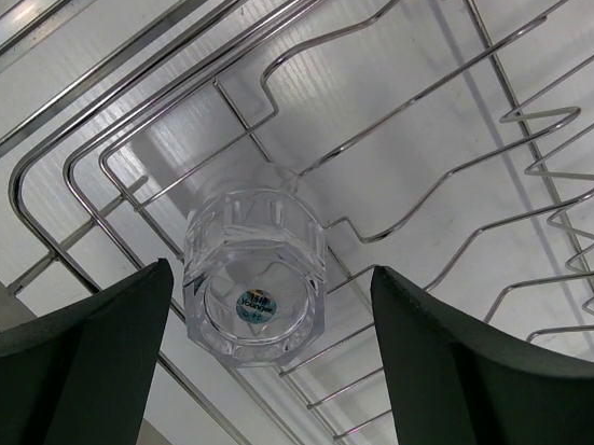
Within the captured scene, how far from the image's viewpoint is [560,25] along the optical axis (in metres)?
0.211

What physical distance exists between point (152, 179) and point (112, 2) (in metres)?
0.082

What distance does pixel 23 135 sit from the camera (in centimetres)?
20.1

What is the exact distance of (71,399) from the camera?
3.24 inches

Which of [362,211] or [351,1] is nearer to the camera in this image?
[351,1]

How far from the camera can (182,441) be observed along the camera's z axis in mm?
274

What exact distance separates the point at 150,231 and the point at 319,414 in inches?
6.41

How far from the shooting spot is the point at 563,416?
4.9cm

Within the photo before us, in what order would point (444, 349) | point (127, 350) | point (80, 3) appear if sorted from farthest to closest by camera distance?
point (80, 3), point (127, 350), point (444, 349)

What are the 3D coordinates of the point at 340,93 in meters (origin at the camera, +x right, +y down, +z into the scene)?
(0.021, -0.064, 0.210)

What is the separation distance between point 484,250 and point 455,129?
75mm

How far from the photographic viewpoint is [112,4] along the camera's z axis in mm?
187

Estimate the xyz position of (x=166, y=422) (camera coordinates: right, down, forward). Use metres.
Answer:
(-0.084, 0.129, 0.267)

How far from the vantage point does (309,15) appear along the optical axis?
0.197m

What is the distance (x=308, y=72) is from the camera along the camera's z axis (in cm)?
20.5

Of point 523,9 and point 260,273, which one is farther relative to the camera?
point 523,9

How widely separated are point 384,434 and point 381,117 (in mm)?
213

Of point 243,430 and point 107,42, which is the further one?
point 243,430

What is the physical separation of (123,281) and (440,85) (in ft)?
0.581

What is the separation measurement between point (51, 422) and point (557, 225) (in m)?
0.267

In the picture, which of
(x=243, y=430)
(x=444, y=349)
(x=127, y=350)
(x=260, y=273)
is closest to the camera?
(x=444, y=349)

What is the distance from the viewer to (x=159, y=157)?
0.212m

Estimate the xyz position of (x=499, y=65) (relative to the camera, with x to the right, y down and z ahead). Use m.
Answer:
(0.103, -0.080, 0.214)
